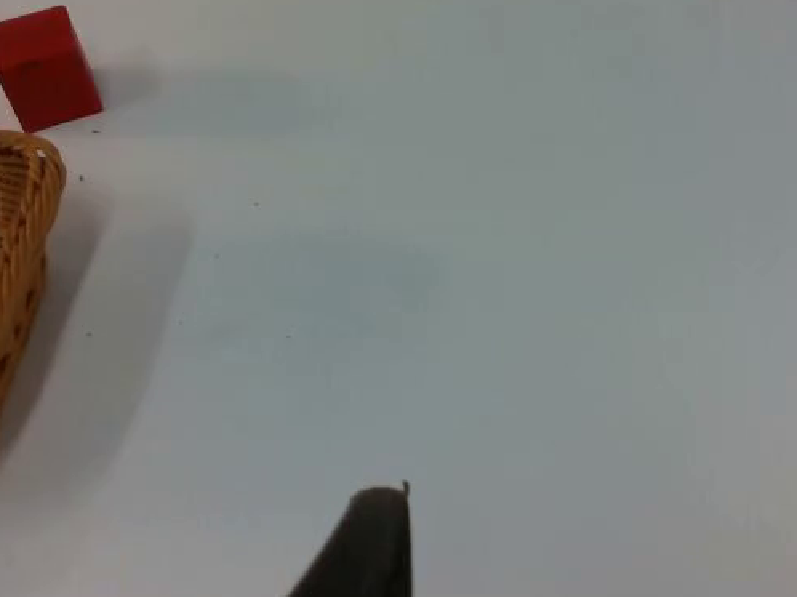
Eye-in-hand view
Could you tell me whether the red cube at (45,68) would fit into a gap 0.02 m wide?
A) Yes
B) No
B
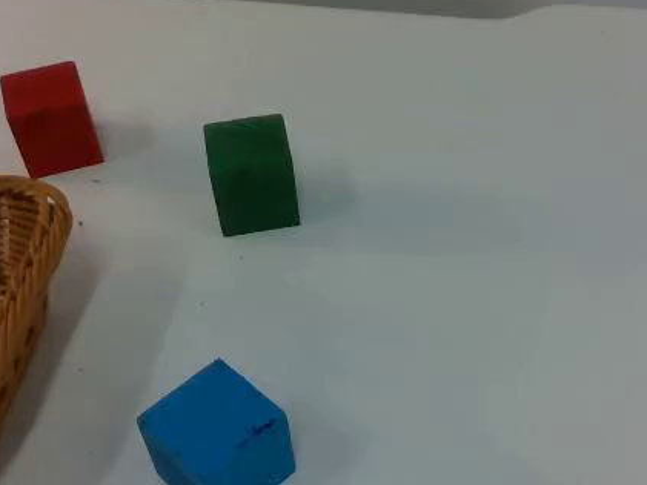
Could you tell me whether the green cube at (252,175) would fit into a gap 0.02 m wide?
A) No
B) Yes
A
